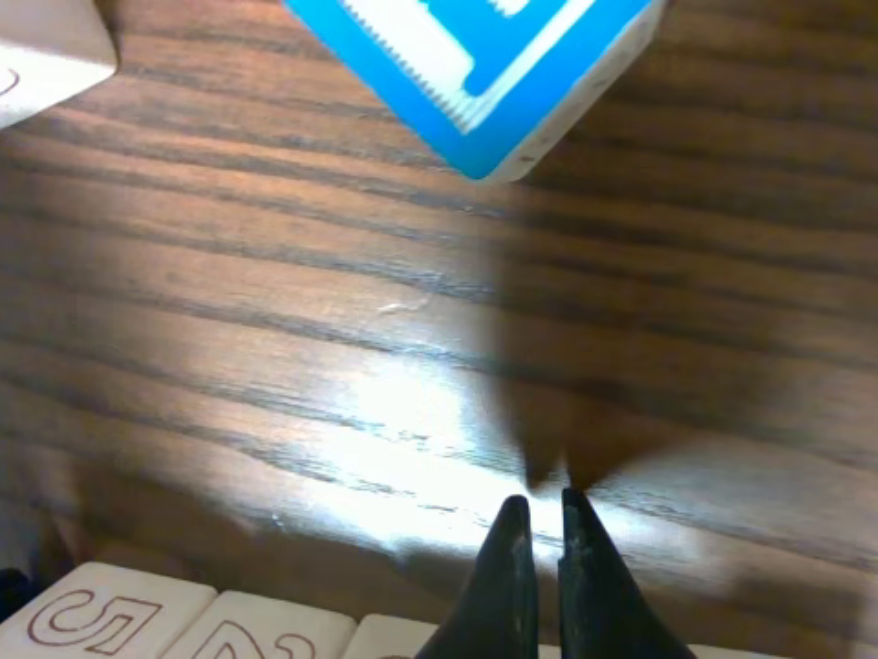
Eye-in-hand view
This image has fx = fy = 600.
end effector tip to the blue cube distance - 70 millimetres
